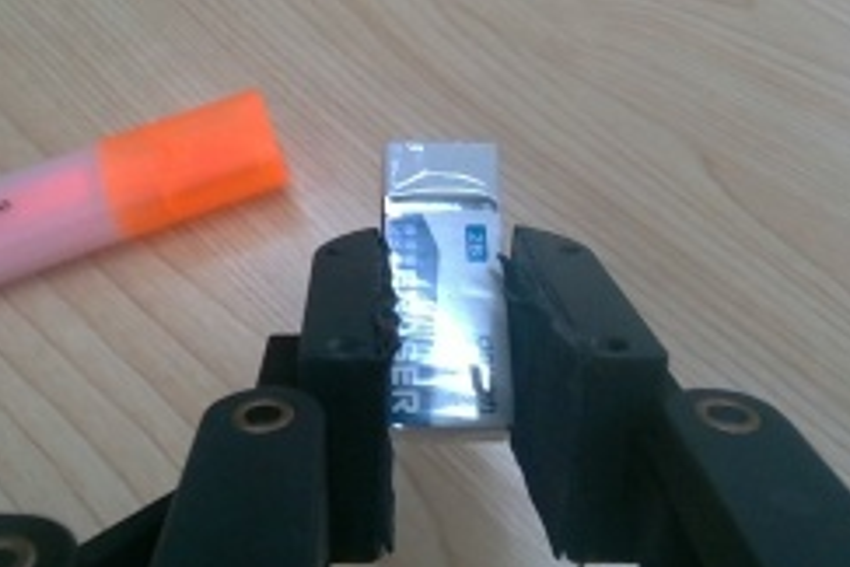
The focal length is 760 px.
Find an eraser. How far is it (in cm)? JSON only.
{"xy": [442, 187], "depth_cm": 9.7}
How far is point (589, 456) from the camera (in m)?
0.07
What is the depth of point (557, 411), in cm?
7.6
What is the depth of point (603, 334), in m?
0.07
